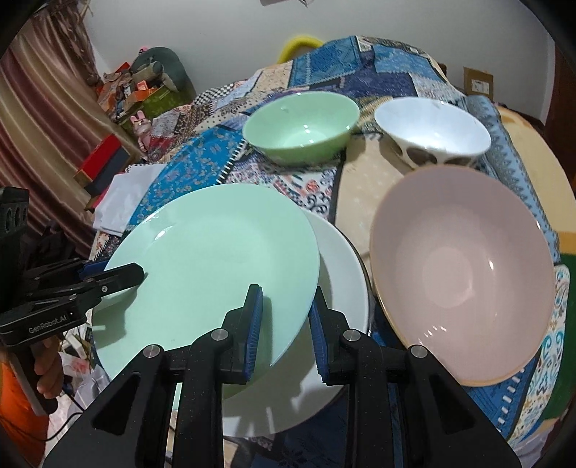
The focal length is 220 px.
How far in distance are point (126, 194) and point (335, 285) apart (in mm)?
825

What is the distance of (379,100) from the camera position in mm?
269

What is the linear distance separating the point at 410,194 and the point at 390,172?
0.079 metres

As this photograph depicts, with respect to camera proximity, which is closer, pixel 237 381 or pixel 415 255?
pixel 237 381

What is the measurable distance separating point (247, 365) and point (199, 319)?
0.246 feet

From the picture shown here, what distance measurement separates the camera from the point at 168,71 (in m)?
1.141

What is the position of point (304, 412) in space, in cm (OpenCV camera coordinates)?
(1.1, 10.6, 10.3)

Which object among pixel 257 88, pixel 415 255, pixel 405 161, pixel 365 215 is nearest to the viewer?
pixel 415 255

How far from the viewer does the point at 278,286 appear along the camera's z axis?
0.126 meters

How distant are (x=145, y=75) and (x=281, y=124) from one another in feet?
5.516

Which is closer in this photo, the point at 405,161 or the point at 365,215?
the point at 365,215

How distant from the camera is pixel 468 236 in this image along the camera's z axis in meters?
0.148

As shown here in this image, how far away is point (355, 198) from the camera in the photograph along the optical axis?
0.649ft

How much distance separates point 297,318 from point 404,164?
20.6 centimetres

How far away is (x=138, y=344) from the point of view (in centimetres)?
11.5

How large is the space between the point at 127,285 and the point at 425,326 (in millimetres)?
223

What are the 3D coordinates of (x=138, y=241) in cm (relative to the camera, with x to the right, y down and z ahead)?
(-13.8, 0.6, 17.4)

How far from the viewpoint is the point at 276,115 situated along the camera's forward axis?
0.956ft

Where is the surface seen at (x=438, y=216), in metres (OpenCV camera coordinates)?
(0.124, -0.015, 0.154)

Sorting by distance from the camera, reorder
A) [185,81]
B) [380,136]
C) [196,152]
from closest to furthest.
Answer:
[380,136] < [196,152] < [185,81]

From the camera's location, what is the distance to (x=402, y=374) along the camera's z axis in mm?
62

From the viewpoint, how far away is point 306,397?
4.29 inches
